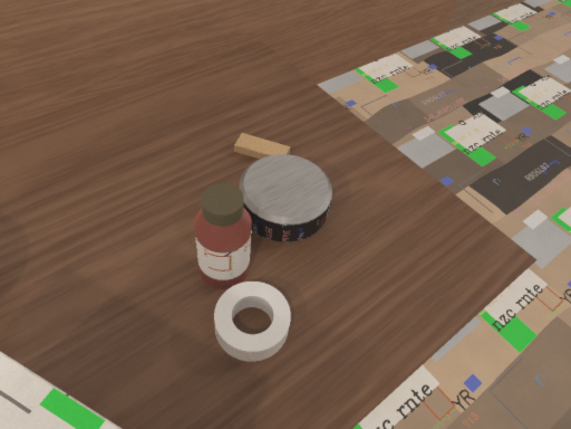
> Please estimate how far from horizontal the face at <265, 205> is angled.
1 degree
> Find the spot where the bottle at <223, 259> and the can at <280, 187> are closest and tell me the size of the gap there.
0.02 meters
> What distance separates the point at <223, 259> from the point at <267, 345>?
0.07 meters
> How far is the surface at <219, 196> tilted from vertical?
90 degrees
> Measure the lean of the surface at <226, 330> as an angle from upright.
89 degrees
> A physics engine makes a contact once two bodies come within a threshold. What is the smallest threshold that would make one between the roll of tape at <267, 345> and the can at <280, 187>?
0.05 meters
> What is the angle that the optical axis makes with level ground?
51 degrees
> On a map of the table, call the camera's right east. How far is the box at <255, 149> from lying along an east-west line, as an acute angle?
18 degrees
